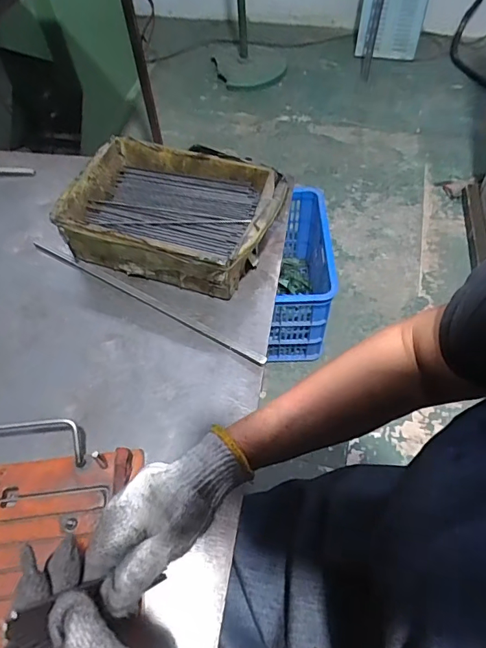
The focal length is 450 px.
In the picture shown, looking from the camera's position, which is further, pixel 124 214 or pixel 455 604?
pixel 124 214

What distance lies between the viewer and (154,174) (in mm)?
637

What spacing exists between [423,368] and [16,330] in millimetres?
454

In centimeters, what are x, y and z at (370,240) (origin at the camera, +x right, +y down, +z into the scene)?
(44.0, -28.8, 155.5)

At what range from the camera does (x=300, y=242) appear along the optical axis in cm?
143.7

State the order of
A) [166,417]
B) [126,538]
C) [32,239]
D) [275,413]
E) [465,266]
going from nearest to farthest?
[126,538] → [275,413] → [166,417] → [32,239] → [465,266]

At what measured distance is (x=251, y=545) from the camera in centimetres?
53.3

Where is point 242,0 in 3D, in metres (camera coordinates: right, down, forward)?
(-0.004, -1.474, 2.060)

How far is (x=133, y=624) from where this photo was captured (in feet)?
1.200

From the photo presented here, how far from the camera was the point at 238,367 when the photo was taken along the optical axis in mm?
510

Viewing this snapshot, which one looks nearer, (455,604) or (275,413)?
(455,604)

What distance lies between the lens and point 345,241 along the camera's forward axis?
1543 mm

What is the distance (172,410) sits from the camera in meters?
0.481

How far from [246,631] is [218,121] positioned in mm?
1962

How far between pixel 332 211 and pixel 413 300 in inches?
18.27

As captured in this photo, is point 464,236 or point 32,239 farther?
point 464,236

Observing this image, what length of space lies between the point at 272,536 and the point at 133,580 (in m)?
0.264

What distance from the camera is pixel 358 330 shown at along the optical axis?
53.88 inches

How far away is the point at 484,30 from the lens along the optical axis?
1922 mm

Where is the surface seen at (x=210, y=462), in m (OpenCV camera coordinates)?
(-0.024, 0.104, 0.338)

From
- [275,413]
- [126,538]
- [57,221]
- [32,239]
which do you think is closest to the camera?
[126,538]

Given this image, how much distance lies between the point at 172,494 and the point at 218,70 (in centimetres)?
254.7

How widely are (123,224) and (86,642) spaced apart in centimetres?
45.5
